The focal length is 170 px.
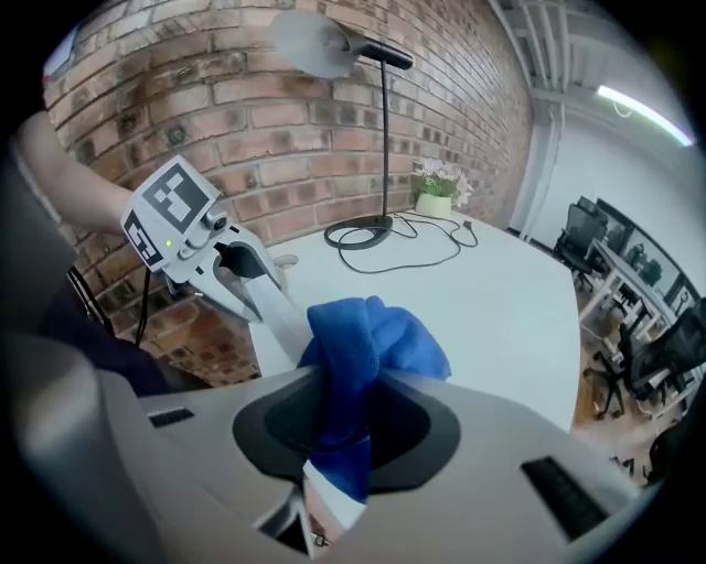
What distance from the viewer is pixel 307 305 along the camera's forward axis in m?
0.235

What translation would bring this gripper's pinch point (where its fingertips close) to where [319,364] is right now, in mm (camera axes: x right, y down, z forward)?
(-13, -1, -11)

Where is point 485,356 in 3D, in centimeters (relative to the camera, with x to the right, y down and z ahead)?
(16.7, 9.4, 16.1)

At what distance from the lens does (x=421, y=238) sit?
0.399 meters

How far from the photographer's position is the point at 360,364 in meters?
0.085

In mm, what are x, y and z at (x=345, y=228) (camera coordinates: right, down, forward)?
(-14, -145, 447)

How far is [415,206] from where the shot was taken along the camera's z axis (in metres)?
0.588

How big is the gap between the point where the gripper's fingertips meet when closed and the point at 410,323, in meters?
0.055

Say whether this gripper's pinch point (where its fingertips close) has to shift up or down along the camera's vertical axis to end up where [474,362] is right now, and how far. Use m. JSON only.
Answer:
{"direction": "down", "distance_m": 0.045}

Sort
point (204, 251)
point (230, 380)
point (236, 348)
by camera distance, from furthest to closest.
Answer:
point (230, 380)
point (236, 348)
point (204, 251)

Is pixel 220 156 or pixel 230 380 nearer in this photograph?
pixel 220 156

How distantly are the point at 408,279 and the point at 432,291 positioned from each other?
4.6 centimetres

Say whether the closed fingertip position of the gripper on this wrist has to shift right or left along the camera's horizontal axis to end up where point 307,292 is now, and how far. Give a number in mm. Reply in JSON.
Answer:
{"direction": "left", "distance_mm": 62}

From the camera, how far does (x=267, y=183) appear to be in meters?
0.302

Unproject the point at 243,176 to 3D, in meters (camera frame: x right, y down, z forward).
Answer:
(-0.216, -0.209, 0.266)

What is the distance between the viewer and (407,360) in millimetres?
96

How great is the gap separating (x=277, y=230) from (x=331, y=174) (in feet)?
0.635

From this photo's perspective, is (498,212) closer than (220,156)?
No

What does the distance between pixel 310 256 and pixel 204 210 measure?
22.3cm

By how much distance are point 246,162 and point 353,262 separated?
298 millimetres

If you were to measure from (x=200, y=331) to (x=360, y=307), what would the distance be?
1.691ft

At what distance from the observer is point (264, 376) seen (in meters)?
0.153

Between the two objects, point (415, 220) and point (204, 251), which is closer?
point (204, 251)

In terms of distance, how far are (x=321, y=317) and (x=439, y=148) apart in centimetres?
78.2

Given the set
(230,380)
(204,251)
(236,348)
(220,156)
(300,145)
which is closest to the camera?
(204,251)

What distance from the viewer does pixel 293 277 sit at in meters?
0.288

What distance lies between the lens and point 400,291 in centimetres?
25.4
